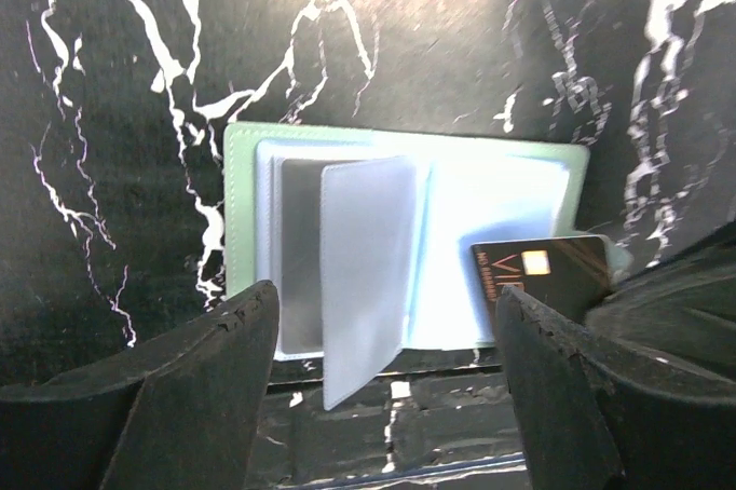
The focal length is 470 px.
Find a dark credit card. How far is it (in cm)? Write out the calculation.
Position in the image: (555, 268)
Edges: (482, 285), (609, 277)
Span in pixels = √((609 - 482)² + (285 - 277)²) = 127 px
Real span ≈ 5.1 cm
Distance from the camera = focal length × real span / span in pixels = 470 × 5.1 / 127 = 18.9 cm
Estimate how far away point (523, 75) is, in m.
0.201
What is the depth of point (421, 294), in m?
0.216
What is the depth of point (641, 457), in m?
0.062
